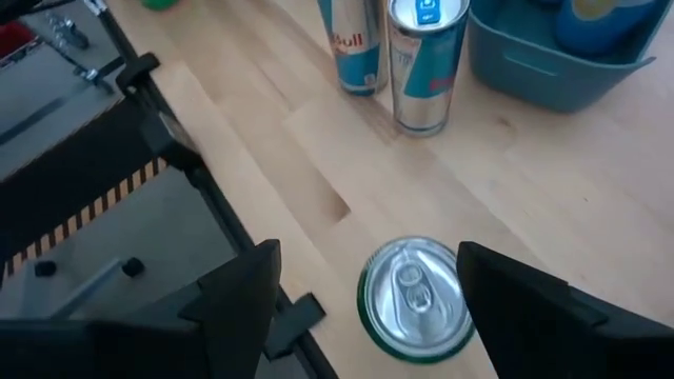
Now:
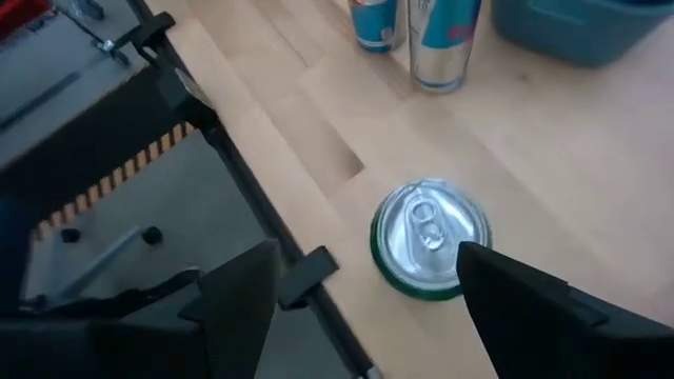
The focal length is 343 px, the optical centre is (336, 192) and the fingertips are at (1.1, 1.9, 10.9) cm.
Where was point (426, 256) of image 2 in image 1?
[414, 319]
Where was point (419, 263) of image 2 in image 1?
[407, 328]
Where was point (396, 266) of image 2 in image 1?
[384, 330]
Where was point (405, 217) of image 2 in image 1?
[392, 279]
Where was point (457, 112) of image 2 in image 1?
[441, 154]
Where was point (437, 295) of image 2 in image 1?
[426, 359]
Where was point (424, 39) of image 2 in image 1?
[406, 89]
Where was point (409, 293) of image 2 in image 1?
[396, 355]
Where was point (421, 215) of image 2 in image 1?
[408, 277]
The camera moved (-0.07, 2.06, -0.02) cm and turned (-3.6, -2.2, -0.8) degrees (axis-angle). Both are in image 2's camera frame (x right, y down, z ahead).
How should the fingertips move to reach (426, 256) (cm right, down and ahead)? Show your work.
In image 1: (414, 319)
Lens distortion: small
Corrected for the turn = (414, 319) rotated by (3.6, 2.2, 0.8) degrees = (425, 297)
Disparity in y = 297 - 256 = 41 px
Pixels from centre = 297 - 192 = 105 px
Depth = (focal length * move down - pixels from centre * move ahead) / disparity = (343 * 2.06 - 105 * (-0.02)) / 41 = (706.58 - (-2.1)) / 41 = 708.68 / 41 = 17.3 cm
Right of the camera = (x - centre x) * depth / focal length = (426 - 336) * 17.3 / 343 = 4.5 cm
Down from the camera = (y - centre y) * depth / focal length = (256 - 192) * 17.3 / 343 = 3.2 cm
From the fingertips = (right, down, depth) - fingertips = (4.5, 3.2, 17.3) - (1.1, 1.9, 10.9) = (3.4, 1.3, 6.4) cm
If I closed now, would that point be between the fingertips? no
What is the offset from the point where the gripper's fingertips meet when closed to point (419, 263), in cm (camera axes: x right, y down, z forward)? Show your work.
In image 1: (407, 328)
Lens distortion: small
Corrected for the turn = (407, 328) rotated by (3.6, 2.2, 0.8) degrees = (417, 306)
Disparity in y = 306 - 263 = 43 px
Pixels from centre = 306 - 192 = 114 px
Depth = (focal length * move down - pixels from centre * move ahead) / disparity = (343 * 2.06 - 114 * (-0.02)) / 43 = (706.58 - (-2.28)) / 43 = 708.86 / 43 = 16.5 cm
Right of the camera = (x - centre x) * depth / focal length = (419 - 336) * 16.5 / 343 = 4.0 cm
Down from the camera = (y - centre y) * depth / focal length = (263 - 192) * 16.5 / 343 = 3.4 cm
From the fingertips = (right, down, depth) - fingertips = (4.0, 3.4, 16.5) - (1.1, 1.9, 10.9) = (2.9, 1.5, 5.6) cm
If I closed now, would that point be between the fingertips? no
